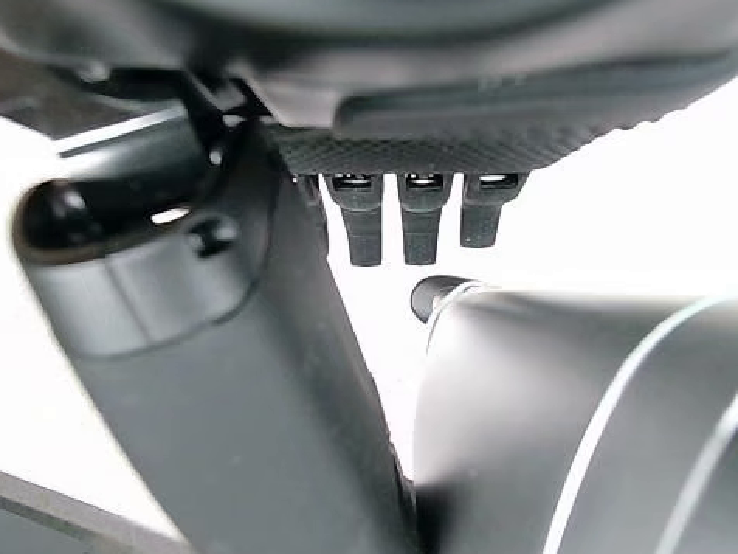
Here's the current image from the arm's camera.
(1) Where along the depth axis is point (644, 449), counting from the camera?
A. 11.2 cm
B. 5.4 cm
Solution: B. 5.4 cm
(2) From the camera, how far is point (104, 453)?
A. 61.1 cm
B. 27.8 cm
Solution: A. 61.1 cm
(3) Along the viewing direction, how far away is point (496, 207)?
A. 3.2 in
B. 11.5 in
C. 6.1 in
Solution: C. 6.1 in
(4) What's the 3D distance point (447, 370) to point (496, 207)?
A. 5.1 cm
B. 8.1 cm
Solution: B. 8.1 cm
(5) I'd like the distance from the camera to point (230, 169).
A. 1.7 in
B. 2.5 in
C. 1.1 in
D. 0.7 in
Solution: B. 2.5 in
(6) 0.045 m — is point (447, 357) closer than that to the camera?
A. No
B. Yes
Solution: A. No
